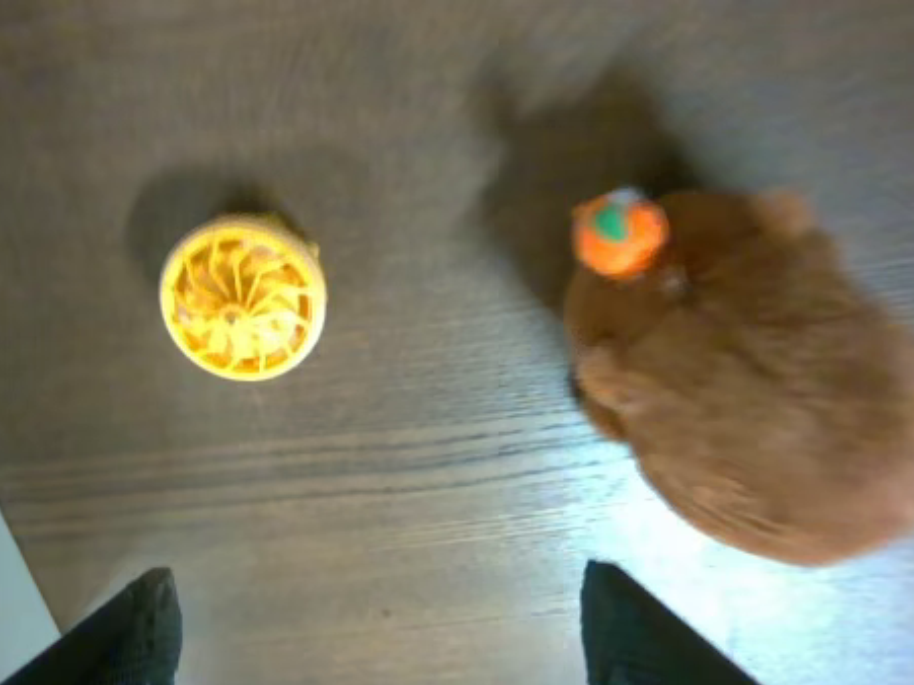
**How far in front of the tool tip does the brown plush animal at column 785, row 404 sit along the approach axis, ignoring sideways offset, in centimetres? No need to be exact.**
7 cm

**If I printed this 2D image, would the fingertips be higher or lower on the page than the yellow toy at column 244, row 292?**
lower

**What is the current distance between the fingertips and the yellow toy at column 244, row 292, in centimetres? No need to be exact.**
12 cm

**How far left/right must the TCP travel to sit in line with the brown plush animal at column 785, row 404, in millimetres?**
right 101 mm

